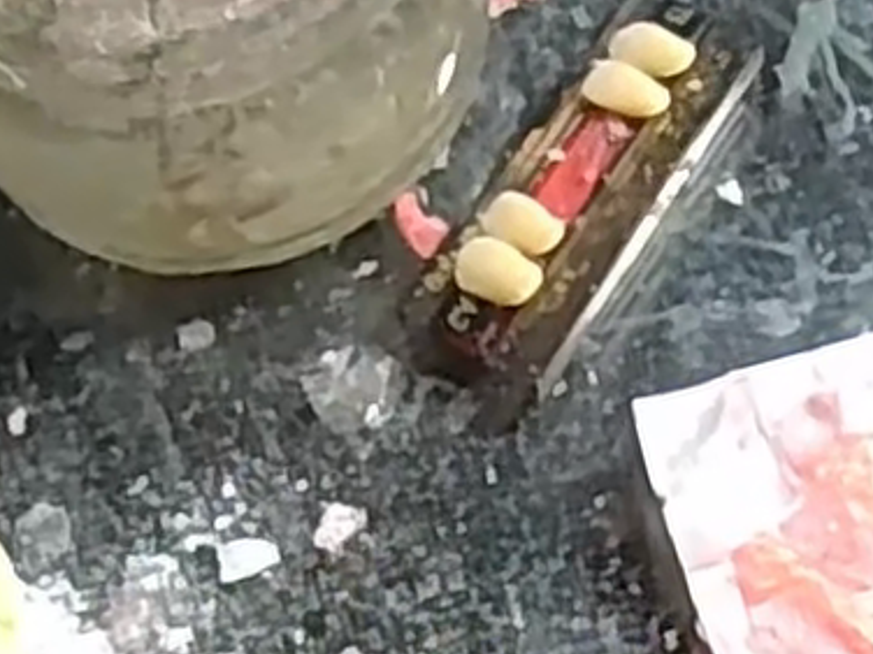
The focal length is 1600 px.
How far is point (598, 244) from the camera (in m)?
0.212
